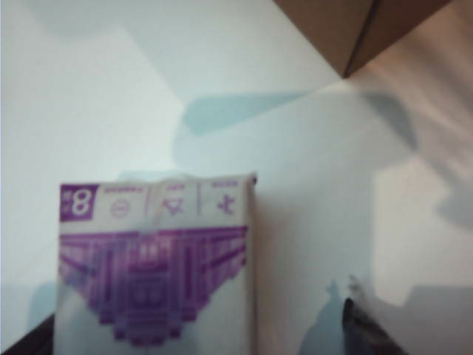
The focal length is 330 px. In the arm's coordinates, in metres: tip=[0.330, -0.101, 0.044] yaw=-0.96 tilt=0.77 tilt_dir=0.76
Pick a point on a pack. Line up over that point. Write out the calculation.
Pack: at (156, 259)
Spot straight below the gripper: (209, 312)
Error right in the picture: about -0.009 m
Error up in the picture: about 0.014 m
Picture right, in the arm's axes = (cos(yaw), sin(yaw)) = (cos(-0.96), sin(-0.96)) = (0.574, -0.819)
Picture up, in the arm's axes = (-sin(yaw), cos(yaw)) = (0.819, 0.574)
Move = error right * picture right + error up * picture up = -0.009 * (0.574, -0.819) + 0.014 * (0.819, 0.574) = (0.006, 0.015) m
New position = tip + move = (0.330, -0.101) + (0.006, 0.015) = (0.336, -0.086) m
Distance to move = sqrt(0.006^2 + 0.015^2) = 0.016 m
Lined up before moving (within 0.02 m)? 0.016 < 0.02, so yes
